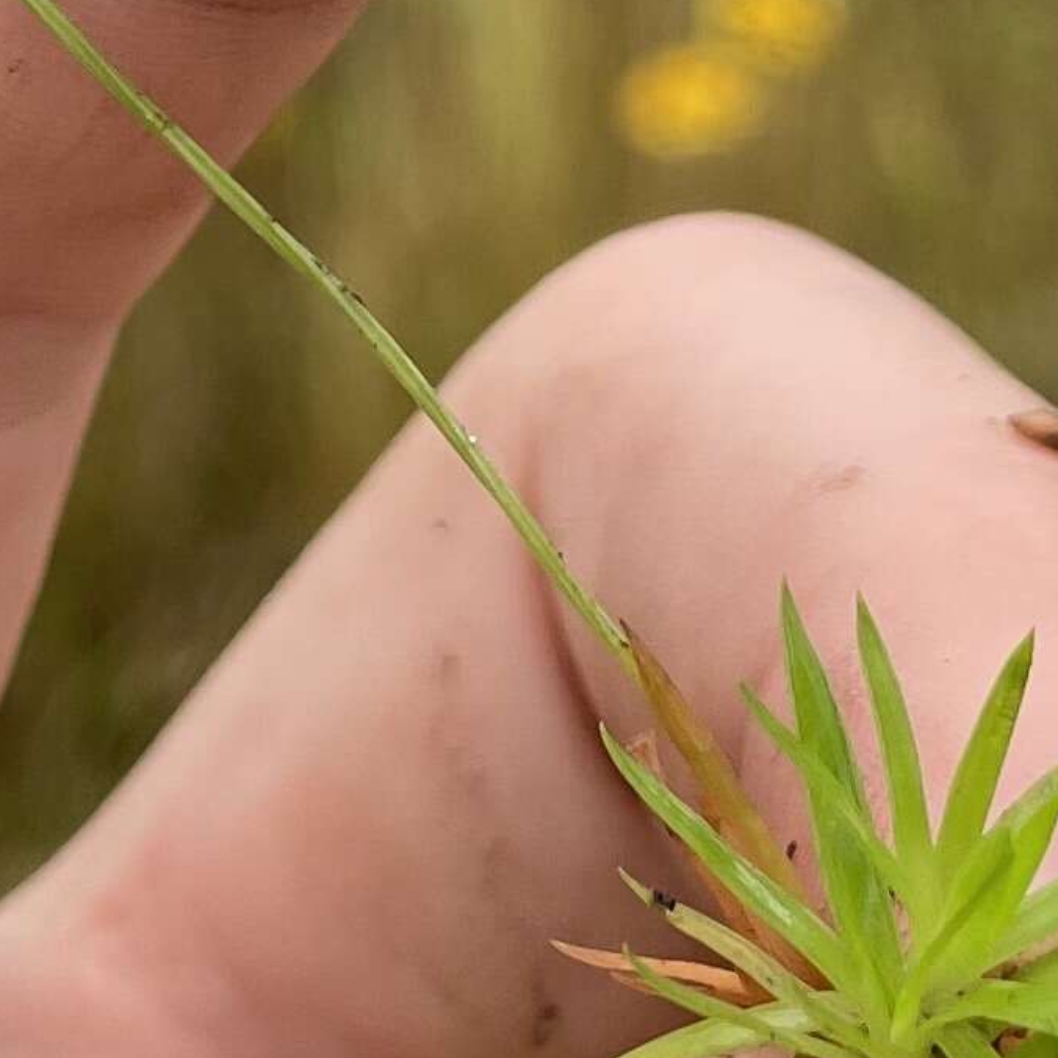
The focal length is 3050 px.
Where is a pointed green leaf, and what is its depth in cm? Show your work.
Location: (841, 822)
Opposite edges: (786, 587), (881, 1016)
Apparent size = √((881 − 786)² + (1016 − 587)²) = 439 px
Physical size ≈ 1.1 cm
Distance from the camera = focal length × physical size ÷ apparent size = 3050 × 1.1 ÷ 439 = 7.6 cm
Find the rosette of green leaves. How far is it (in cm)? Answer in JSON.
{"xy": [928, 913], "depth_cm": 7.7}
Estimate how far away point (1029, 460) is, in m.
0.112
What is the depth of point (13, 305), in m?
0.104
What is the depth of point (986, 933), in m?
0.076
